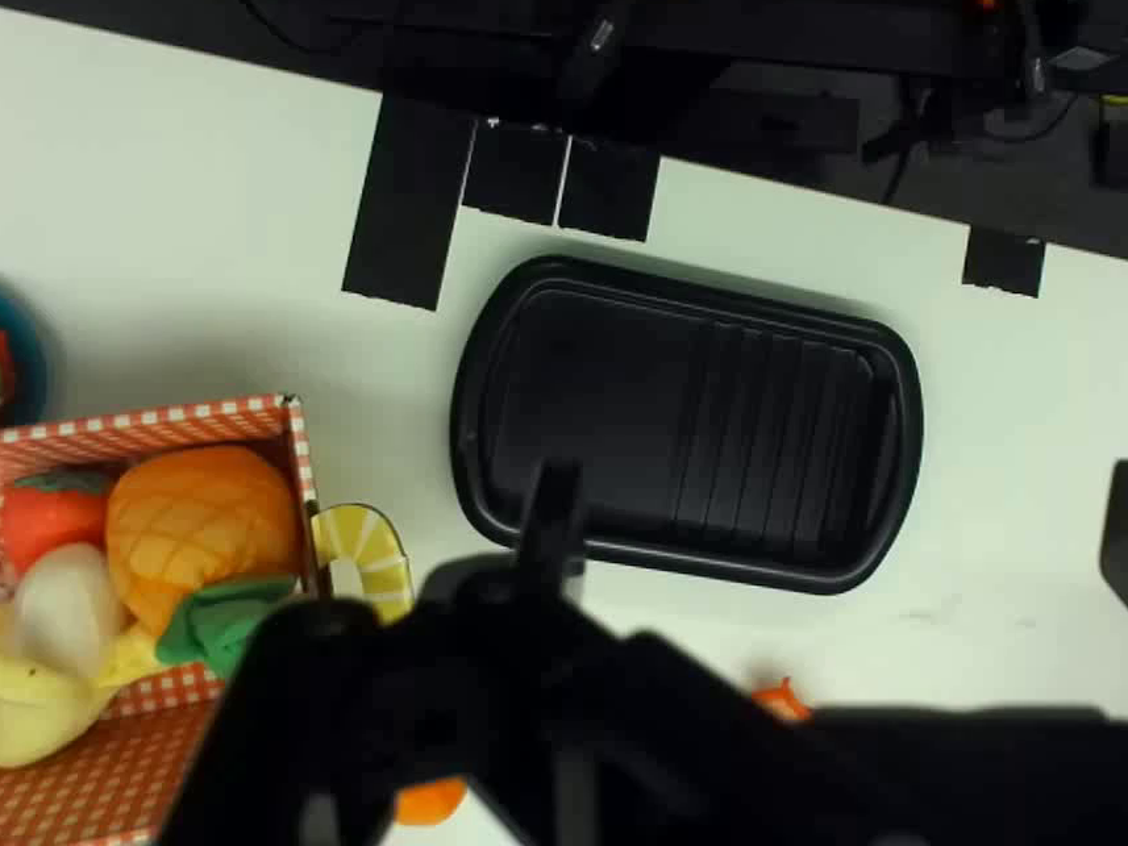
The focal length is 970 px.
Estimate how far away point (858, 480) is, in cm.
54.4
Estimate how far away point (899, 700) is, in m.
0.568
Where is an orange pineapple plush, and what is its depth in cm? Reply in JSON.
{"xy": [199, 529], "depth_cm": 40.4}
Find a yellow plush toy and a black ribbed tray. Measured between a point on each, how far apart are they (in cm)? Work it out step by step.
Yellow plush toy: at (38, 719), depth ≈ 42.3 cm
Black ribbed tray: at (687, 425), depth ≈ 52.7 cm
Gap across the image ≈ 31.3 cm
Depth gap = 52.7 − 42.3 = 10.4 cm
Total distance = √(gap across the image² + depth gap²) = √(31.3² + 10.4²) = 33.0 cm
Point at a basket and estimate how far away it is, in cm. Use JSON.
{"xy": [73, 438], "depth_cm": 39.4}
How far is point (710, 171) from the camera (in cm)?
53.6
